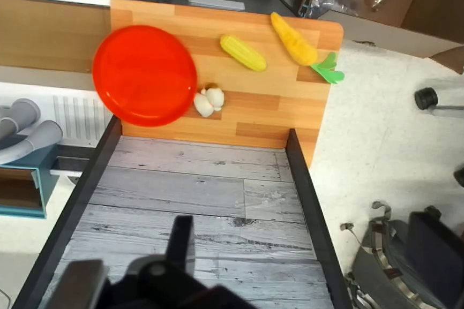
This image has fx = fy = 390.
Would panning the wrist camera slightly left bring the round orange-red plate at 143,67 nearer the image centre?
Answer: Yes.
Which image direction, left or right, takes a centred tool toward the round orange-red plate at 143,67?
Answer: Left.
